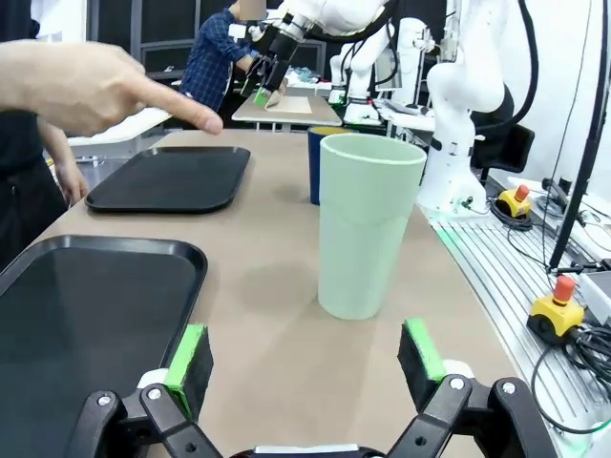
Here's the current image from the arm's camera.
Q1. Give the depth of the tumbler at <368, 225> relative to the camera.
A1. 26.5 centimetres

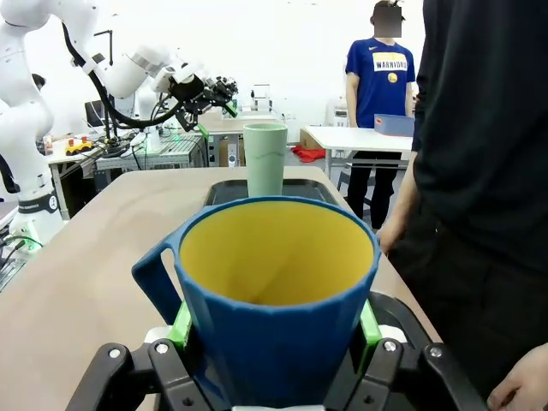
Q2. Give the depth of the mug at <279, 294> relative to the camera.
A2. 15.5 centimetres

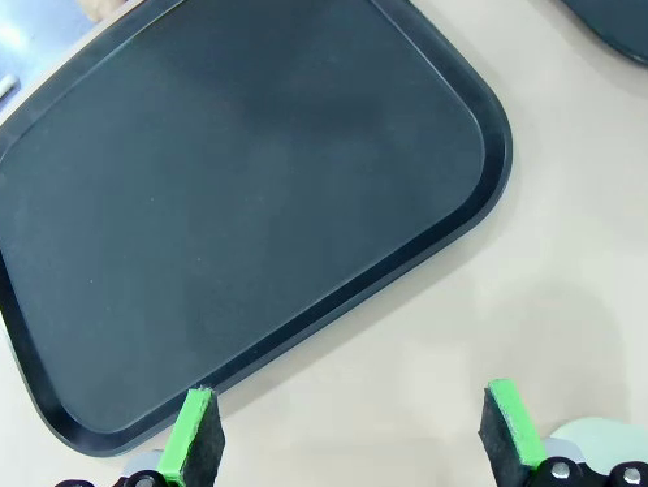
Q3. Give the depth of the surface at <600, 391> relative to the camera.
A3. 22.2 centimetres

